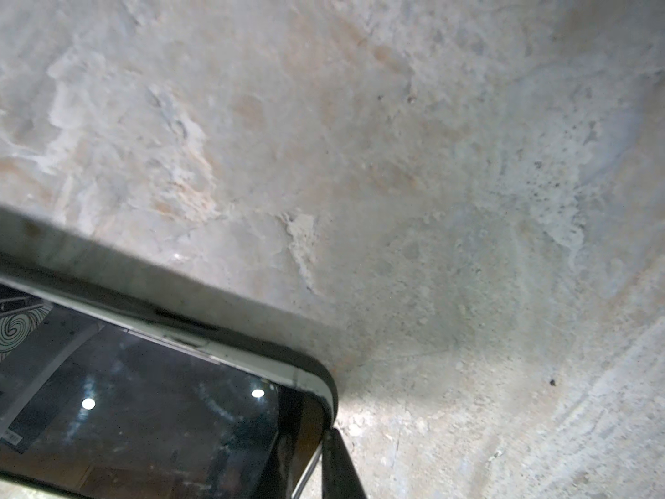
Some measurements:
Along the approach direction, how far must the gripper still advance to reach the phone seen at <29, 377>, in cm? 1.5 centimetres ahead.
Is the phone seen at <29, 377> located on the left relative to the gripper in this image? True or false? true
